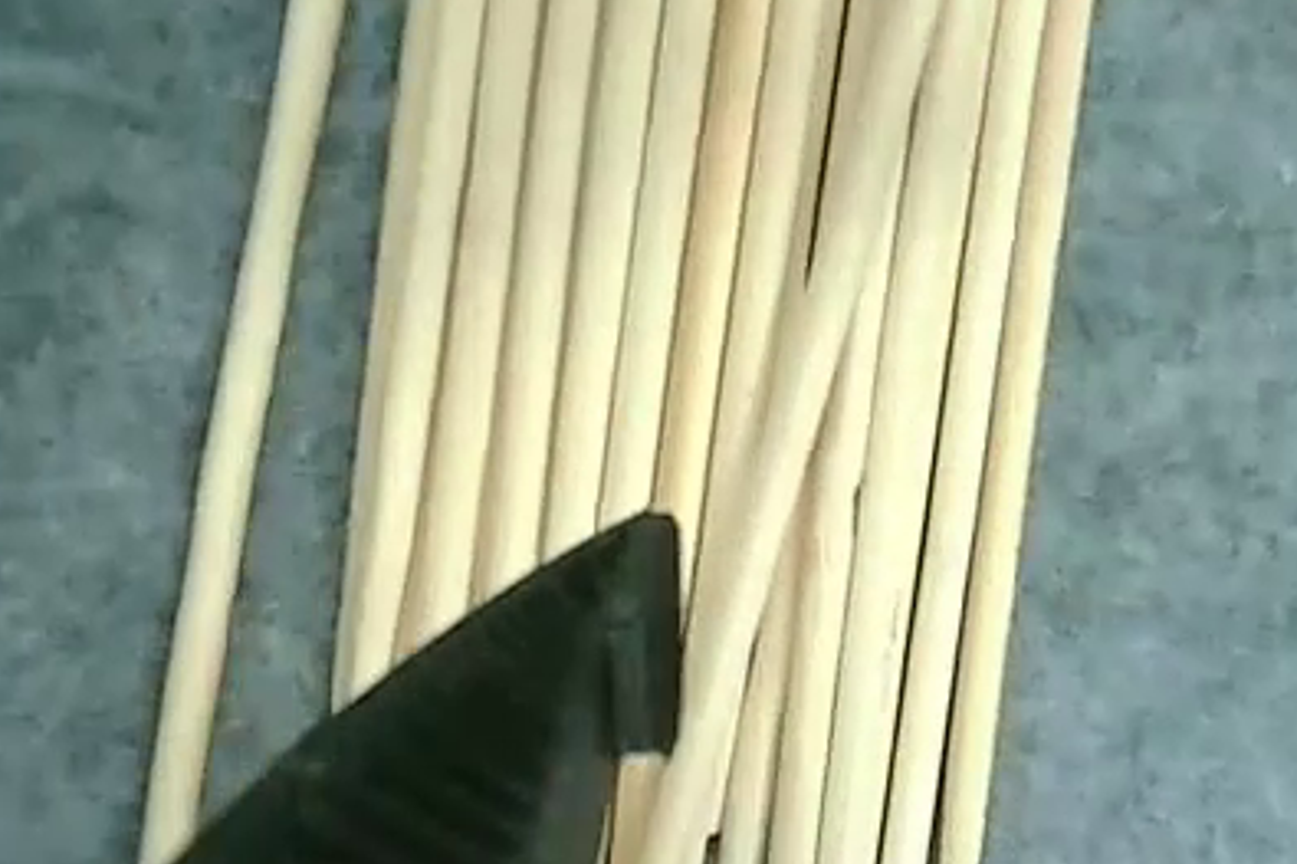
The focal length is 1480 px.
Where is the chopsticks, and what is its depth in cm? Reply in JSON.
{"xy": [753, 129], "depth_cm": 17.6}
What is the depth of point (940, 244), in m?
0.180
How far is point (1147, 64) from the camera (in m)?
0.180
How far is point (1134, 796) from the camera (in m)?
0.192
